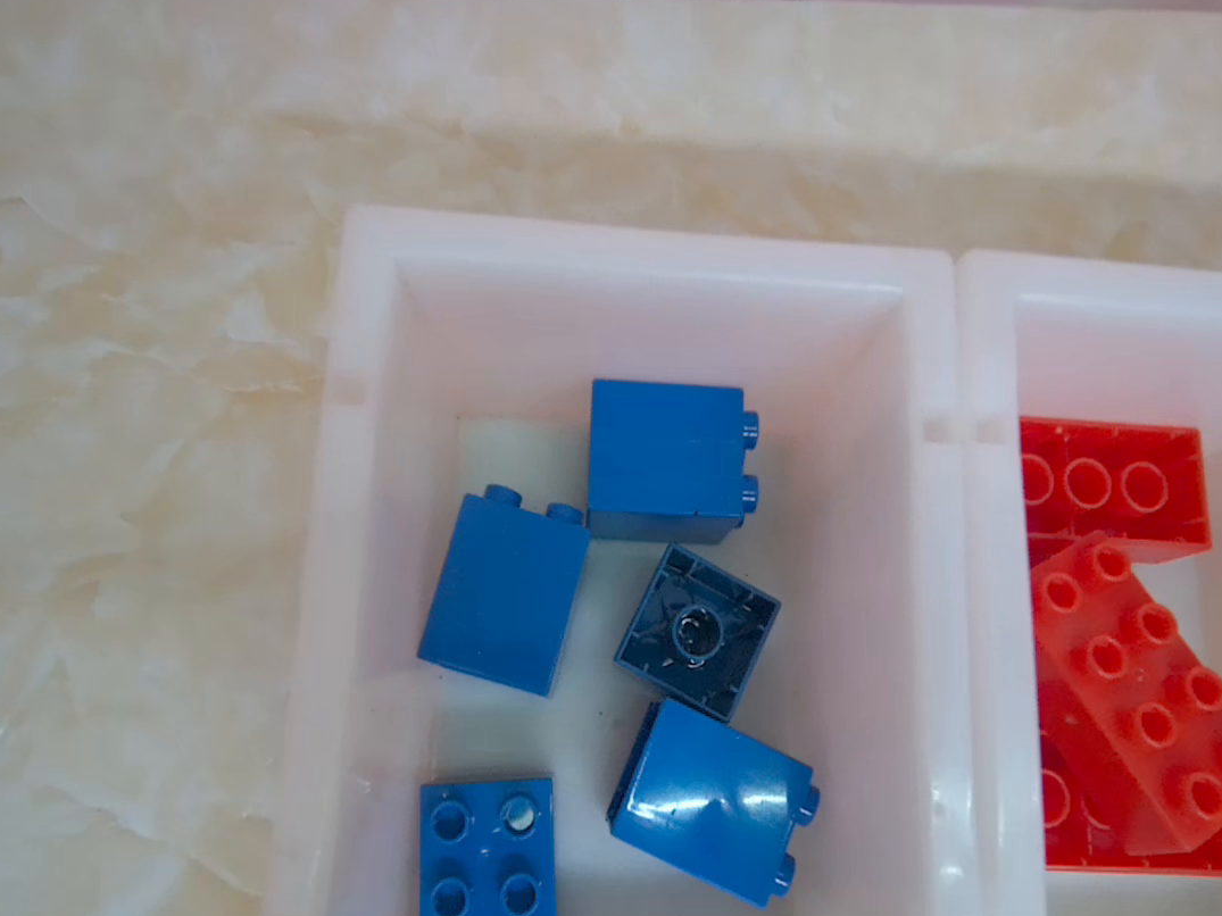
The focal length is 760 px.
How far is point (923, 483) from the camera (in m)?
0.145
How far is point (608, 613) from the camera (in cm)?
21.0
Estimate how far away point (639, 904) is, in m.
0.197
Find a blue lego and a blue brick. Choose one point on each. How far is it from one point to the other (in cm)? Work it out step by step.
Blue lego: at (507, 586), depth ≈ 17.9 cm
Blue brick: at (484, 823), depth ≈ 18.0 cm
Gap across the image ≈ 5.3 cm
Depth gap = 18.0 - 17.9 = 0.1 cm
Distance = sqrt(gap across the image^2 + depth gap^2) = sqrt(5.3^2 + 0.1^2) = 5.3 cm
